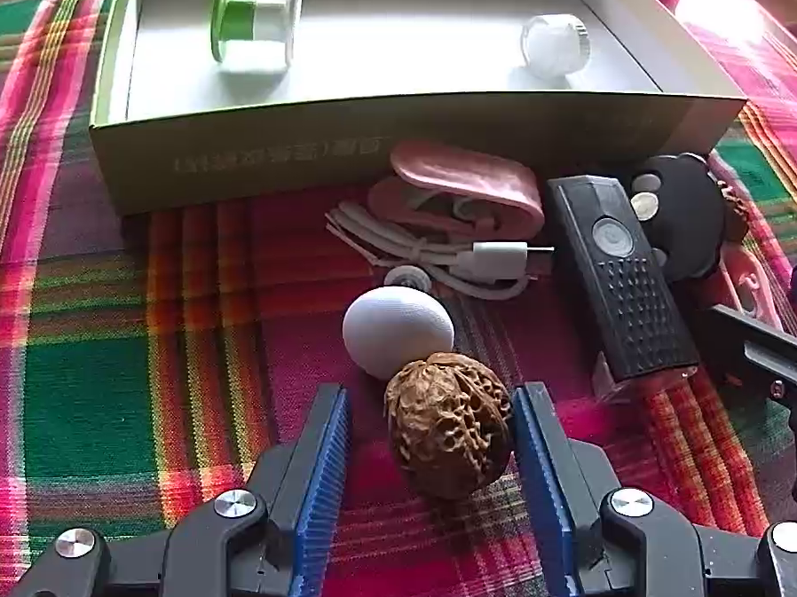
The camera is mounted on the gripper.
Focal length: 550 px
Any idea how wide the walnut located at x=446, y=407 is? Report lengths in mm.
24
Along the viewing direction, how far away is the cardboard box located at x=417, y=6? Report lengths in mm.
240
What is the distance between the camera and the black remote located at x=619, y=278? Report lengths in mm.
141
